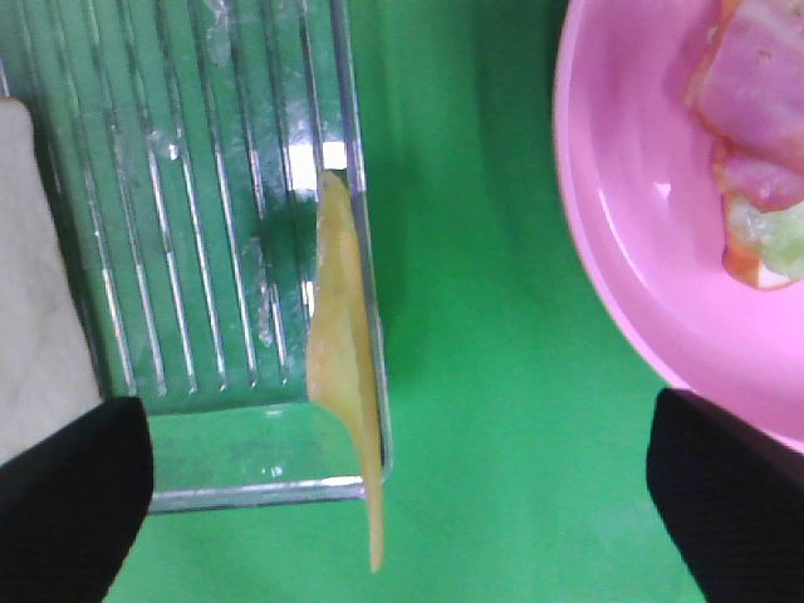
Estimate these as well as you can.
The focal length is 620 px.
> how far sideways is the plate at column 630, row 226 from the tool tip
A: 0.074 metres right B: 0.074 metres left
A: 0.074 metres right
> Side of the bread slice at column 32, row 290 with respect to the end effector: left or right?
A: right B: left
B: left
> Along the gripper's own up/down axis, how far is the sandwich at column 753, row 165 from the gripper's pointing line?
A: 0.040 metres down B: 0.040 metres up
B: 0.040 metres up
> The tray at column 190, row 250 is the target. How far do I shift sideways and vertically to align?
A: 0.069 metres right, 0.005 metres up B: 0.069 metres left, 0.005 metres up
B: 0.069 metres left, 0.005 metres up
